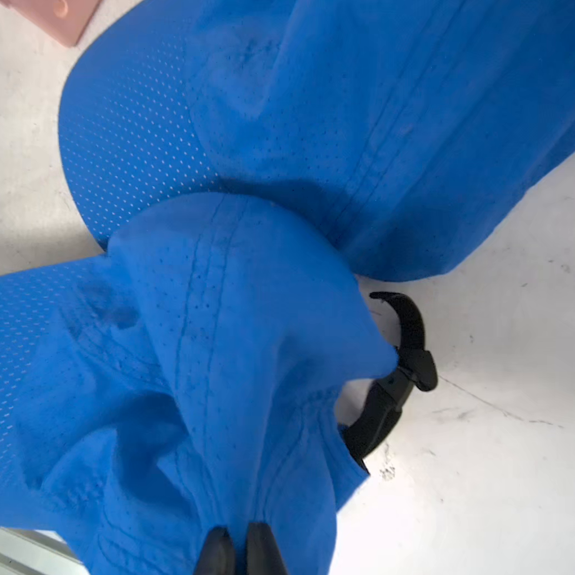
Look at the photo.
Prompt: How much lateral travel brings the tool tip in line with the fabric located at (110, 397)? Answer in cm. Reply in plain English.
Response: With respect to the gripper tips, the lateral displacement of the fabric located at (110, 397) is 5.3 centimeters to the left.

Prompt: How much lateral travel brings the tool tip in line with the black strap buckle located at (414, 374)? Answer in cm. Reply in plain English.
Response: With respect to the gripper tips, the lateral displacement of the black strap buckle located at (414, 374) is 8.4 centimeters to the right.

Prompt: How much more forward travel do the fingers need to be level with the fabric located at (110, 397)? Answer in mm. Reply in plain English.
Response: Depth-wise, along the approach, the fabric located at (110, 397) lies in front of the fingers by 62 millimeters.

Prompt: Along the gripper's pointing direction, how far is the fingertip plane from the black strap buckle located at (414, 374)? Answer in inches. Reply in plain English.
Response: The fingertips would come level with the black strap buckle located at (414, 374) after a forward move of 3.6 inches.

